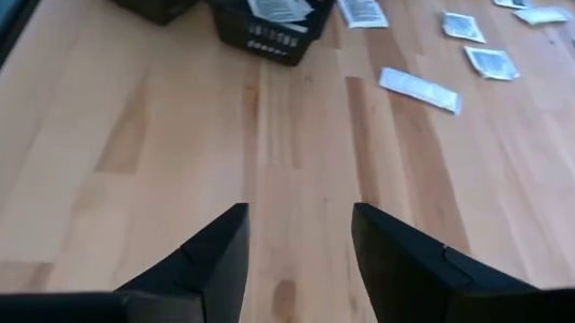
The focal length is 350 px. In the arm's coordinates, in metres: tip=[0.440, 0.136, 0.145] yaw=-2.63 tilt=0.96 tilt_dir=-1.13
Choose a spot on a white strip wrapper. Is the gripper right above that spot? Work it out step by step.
White strip wrapper: pixel (403, 82)
Spot straight below the gripper: (267, 308)
Error right in the image ≈ 0.142 m
Error up in the image ≈ 0.226 m
Image right, in the arm's axes = (cos(yaw), sin(yaw)) = (cos(-2.63), sin(-2.63)) = (-0.872, -0.490)
Image up, in the arm's axes = (-sin(yaw), cos(yaw)) = (0.490, -0.872)
Move = error right × image right + error up × image up = 0.142 × (-0.872, -0.490) + 0.226 × (0.490, -0.872) = (-0.013, -0.267) m
Target = tip + move = (0.440, 0.136) + (-0.013, -0.267) = (0.427, -0.131) m
Length of the move = √((-0.013)² + (-0.267)²) = 0.267 m
Lined up (within 0.02 m)? 0.267 ≥ 0.02, so no
